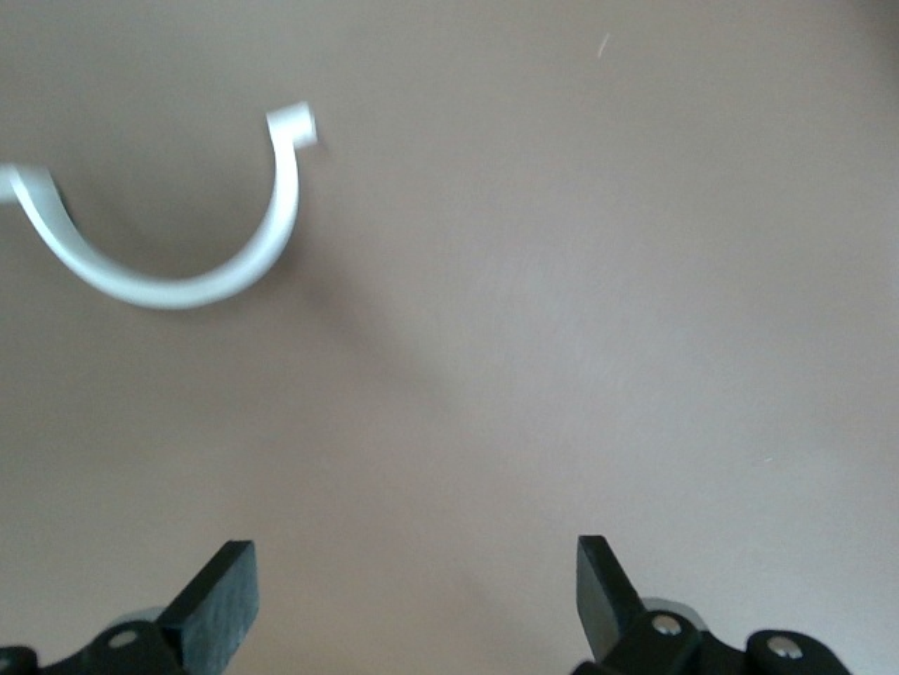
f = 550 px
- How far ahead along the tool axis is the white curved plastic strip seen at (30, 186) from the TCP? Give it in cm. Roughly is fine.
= 17
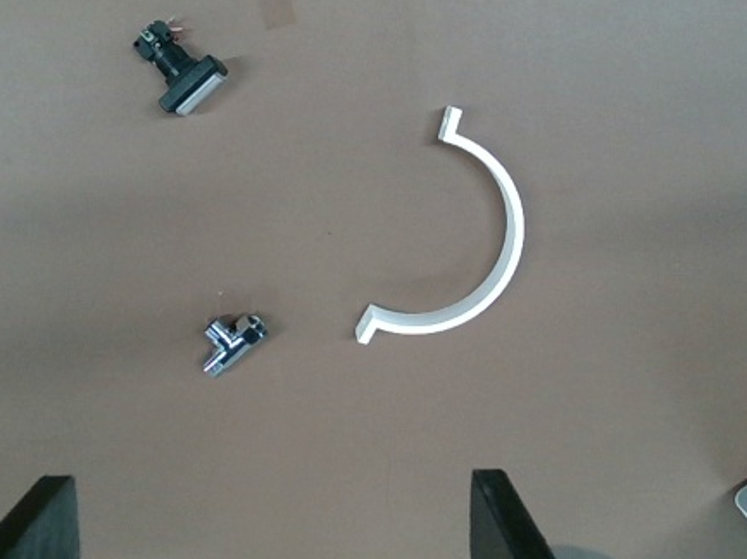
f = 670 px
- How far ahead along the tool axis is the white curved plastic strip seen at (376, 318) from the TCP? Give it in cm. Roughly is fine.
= 36
